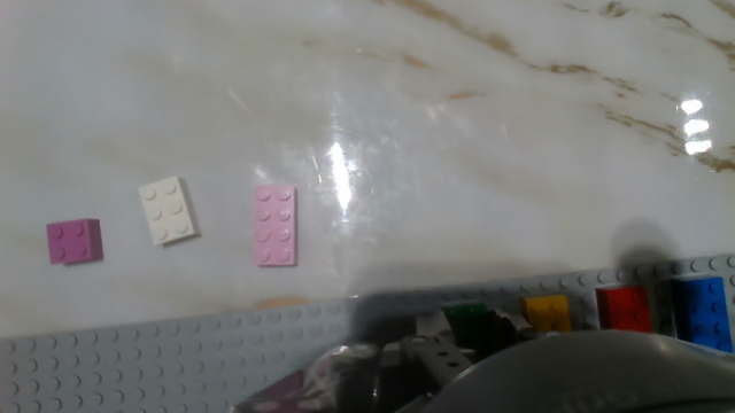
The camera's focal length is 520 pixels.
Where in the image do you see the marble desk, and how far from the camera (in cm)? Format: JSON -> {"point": [482, 149], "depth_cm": 22.1}
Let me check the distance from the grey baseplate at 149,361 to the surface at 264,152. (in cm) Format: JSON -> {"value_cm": 9.6}
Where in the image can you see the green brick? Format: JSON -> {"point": [466, 318]}
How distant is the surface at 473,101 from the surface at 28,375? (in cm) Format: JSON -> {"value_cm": 21.2}
